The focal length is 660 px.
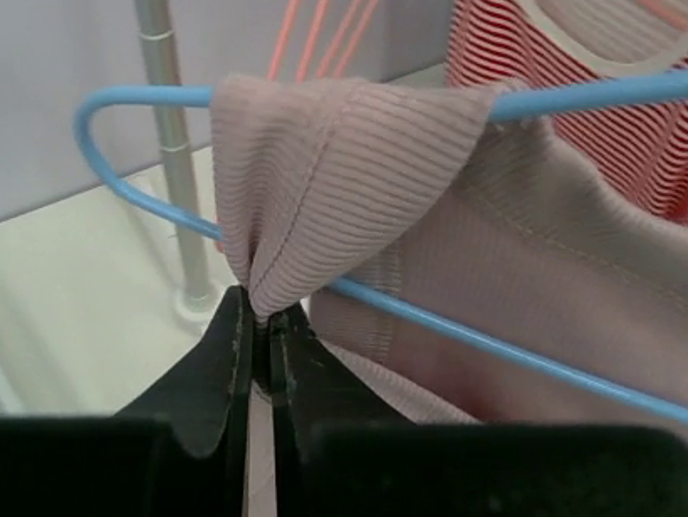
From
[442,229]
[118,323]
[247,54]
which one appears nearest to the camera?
[442,229]

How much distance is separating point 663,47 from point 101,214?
0.577m

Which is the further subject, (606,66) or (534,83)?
(534,83)

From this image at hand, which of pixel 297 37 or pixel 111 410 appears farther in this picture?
pixel 297 37

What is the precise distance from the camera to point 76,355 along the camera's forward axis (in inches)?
25.12

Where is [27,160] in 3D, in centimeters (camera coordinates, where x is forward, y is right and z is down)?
(67.5, -34.4, -10.6)

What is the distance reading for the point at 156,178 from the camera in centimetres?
76.4

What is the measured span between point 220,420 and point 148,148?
72.4 cm

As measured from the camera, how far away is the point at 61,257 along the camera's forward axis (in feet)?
2.293

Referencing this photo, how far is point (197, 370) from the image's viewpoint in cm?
9.5

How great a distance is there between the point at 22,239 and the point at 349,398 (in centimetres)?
72.4

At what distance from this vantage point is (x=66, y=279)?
0.685 meters

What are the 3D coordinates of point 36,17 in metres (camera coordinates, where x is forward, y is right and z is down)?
(0.553, -0.278, -0.217)

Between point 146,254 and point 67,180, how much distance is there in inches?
5.30

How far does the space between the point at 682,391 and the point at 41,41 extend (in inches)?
23.17

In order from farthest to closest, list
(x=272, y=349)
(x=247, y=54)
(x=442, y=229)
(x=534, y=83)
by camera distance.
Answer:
(x=247, y=54) > (x=534, y=83) > (x=442, y=229) > (x=272, y=349)

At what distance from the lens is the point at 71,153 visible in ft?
2.286

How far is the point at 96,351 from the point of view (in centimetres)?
64.1

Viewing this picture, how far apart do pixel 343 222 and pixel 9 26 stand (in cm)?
56.1

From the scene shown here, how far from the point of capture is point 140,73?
2.164 ft

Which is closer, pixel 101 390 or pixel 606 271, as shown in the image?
pixel 606 271

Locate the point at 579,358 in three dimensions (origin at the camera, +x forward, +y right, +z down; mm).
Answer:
(178, 61, 26)

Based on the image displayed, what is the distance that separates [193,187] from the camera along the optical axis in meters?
0.506
